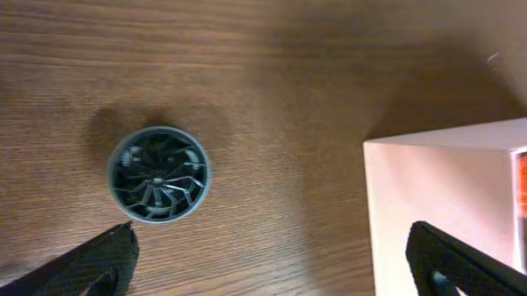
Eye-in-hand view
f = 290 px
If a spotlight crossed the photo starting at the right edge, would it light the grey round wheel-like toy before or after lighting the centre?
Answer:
After
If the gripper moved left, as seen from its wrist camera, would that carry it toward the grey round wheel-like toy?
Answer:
Yes
